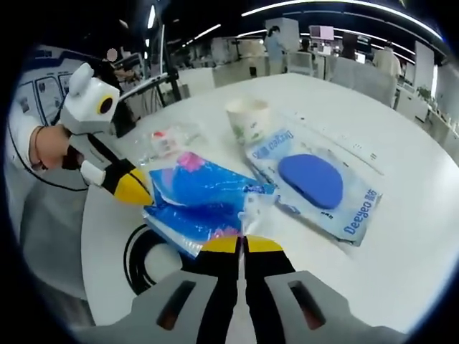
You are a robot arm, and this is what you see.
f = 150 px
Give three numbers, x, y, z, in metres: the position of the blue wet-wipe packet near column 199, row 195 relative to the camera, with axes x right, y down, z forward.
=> (-0.041, 0.030, 0.157)
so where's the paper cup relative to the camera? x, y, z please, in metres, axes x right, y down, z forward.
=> (0.018, -0.080, 0.222)
